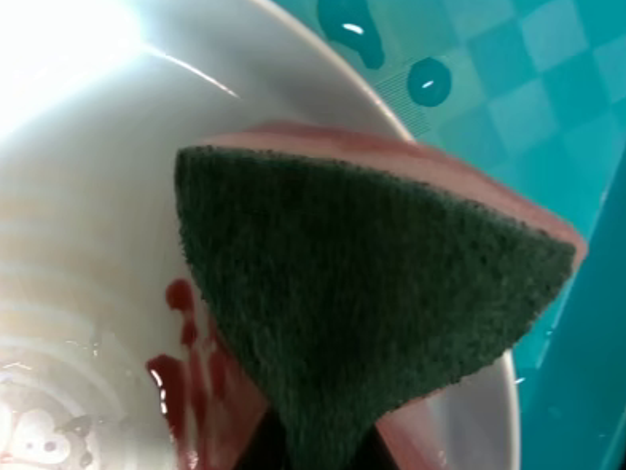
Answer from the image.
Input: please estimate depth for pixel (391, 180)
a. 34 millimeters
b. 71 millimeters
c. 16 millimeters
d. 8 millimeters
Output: b
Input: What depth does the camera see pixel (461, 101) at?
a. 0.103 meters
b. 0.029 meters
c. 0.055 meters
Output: a
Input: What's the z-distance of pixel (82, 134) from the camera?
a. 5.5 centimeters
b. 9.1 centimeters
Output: b
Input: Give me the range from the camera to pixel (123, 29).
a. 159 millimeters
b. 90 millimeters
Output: b
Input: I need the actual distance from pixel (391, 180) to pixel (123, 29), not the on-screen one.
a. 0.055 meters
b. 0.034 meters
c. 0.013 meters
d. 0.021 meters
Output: a
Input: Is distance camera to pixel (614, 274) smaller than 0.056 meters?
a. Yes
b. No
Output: b
